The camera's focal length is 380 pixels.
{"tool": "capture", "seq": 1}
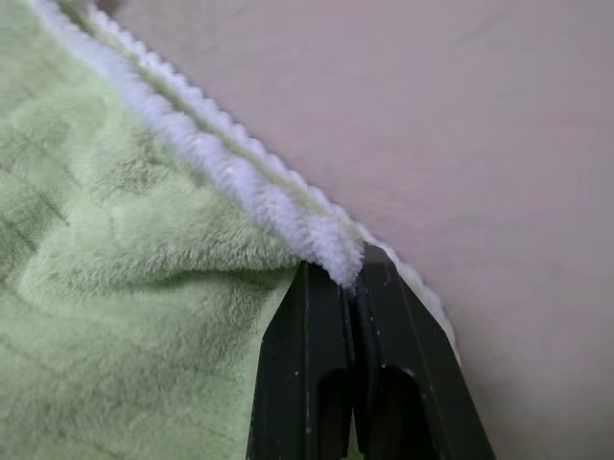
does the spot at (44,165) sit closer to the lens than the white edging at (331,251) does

No

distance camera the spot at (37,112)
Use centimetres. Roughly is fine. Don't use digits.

Eleven centimetres

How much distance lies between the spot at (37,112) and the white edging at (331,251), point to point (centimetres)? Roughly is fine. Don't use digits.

Ten centimetres

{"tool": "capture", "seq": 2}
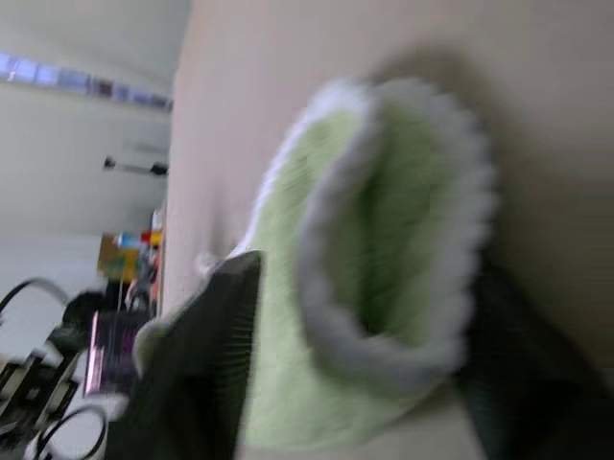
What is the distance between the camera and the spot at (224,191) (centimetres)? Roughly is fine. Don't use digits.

Thirty-four centimetres

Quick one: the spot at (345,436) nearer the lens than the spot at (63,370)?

Yes

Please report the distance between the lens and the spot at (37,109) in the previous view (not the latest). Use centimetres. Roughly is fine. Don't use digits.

Eleven centimetres

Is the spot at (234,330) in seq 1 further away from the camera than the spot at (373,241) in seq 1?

No

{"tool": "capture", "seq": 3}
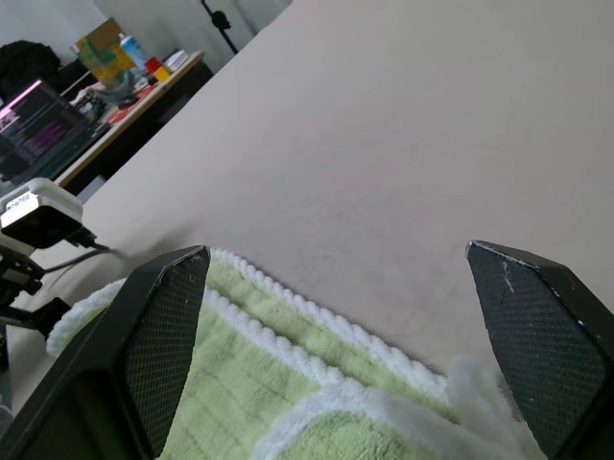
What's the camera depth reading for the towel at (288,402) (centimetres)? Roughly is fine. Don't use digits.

Sixteen centimetres

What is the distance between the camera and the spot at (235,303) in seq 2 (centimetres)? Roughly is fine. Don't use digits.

Seven centimetres

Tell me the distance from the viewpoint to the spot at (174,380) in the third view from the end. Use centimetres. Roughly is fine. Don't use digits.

Eight centimetres

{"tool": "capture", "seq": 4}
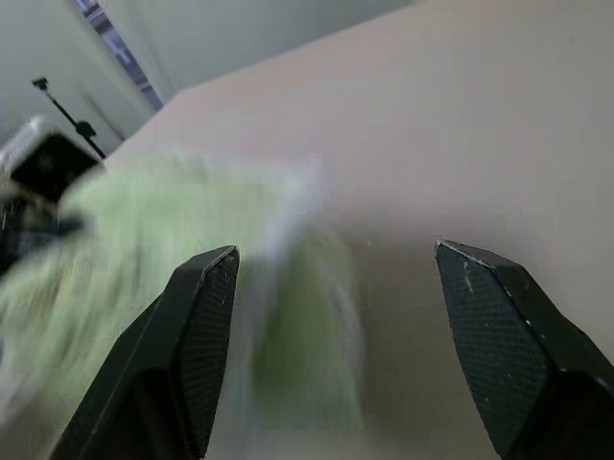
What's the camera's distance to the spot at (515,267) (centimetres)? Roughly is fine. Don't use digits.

Eight centimetres

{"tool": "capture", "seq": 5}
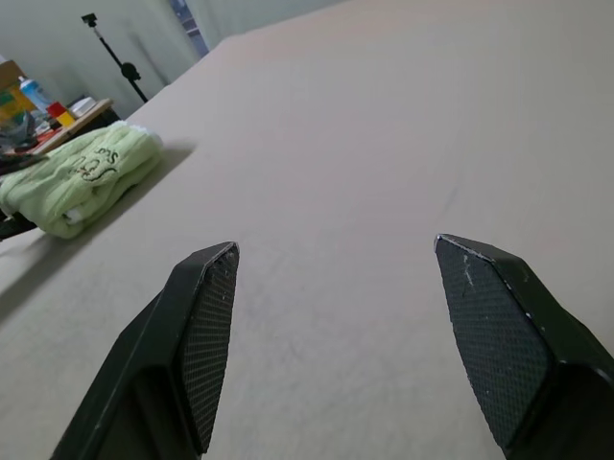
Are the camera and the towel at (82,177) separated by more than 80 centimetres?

No

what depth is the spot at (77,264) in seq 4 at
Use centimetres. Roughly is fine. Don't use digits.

Thirteen centimetres

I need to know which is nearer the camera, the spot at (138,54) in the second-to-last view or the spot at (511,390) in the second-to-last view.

The spot at (511,390) in the second-to-last view

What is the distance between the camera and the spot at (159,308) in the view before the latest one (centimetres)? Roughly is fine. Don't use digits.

Seven centimetres

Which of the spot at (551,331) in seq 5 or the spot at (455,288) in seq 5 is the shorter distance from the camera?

The spot at (551,331) in seq 5

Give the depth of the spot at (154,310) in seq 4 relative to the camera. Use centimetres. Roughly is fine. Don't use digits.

Seven centimetres

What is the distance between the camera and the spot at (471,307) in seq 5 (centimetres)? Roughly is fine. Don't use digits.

Eight centimetres

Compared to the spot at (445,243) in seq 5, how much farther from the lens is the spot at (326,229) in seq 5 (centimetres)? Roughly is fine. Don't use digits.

Thirteen centimetres

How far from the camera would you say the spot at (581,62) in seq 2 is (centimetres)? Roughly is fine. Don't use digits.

Eight centimetres

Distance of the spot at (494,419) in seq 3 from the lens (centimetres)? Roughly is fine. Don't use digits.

Eleven centimetres

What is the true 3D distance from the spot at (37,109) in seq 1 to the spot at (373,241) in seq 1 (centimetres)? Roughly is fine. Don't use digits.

Eleven centimetres

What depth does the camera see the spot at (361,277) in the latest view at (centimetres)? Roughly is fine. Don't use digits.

Nineteen centimetres

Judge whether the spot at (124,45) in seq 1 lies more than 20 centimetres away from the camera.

No

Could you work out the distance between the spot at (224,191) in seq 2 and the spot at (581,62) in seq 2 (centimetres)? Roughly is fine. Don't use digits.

Twenty-nine centimetres

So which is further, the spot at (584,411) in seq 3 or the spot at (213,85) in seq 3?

The spot at (213,85) in seq 3

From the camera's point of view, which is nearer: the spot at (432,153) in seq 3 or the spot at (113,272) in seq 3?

The spot at (432,153) in seq 3

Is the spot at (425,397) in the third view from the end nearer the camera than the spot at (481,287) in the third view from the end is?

No

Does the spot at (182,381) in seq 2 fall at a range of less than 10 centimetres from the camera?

Yes

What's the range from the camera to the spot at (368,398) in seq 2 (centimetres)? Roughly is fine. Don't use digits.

Eight centimetres

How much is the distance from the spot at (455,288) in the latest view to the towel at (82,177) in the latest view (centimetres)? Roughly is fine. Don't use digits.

Forty centimetres

